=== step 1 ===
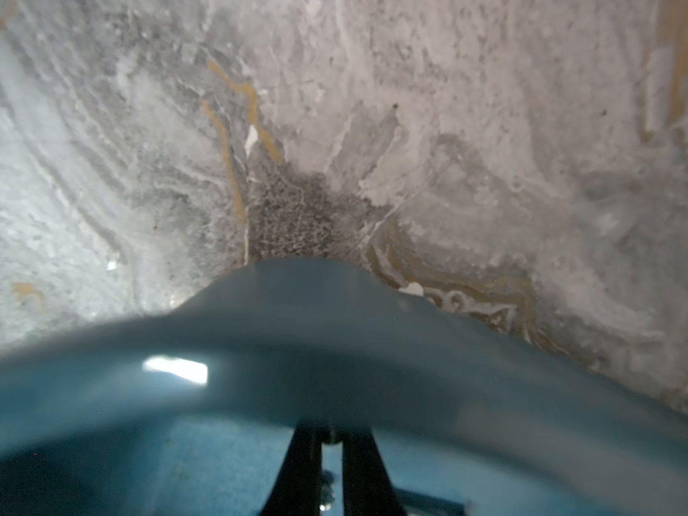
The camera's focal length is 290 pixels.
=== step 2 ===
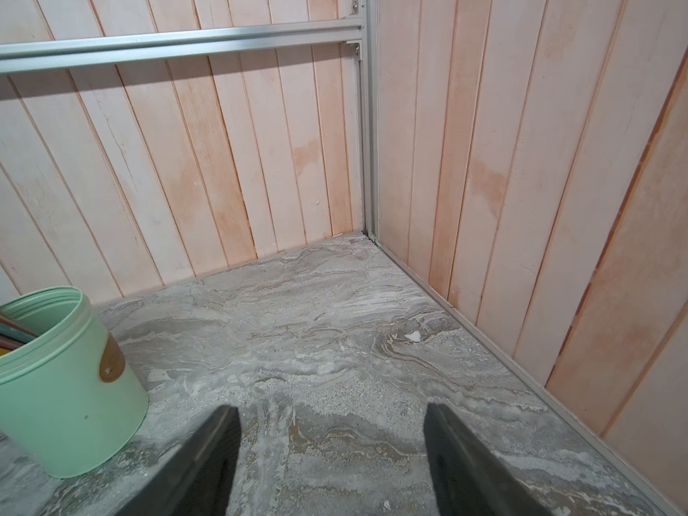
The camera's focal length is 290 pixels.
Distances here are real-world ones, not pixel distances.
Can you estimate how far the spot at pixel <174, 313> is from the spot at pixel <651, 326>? about 624 mm
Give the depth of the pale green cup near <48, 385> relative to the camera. about 246 mm
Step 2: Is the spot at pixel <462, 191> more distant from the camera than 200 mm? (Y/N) Y
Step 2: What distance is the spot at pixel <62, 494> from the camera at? about 280 mm
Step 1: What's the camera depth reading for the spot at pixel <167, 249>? about 84 mm
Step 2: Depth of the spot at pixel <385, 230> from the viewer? about 666 mm
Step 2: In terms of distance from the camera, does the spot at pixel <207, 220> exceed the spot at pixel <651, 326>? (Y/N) Y
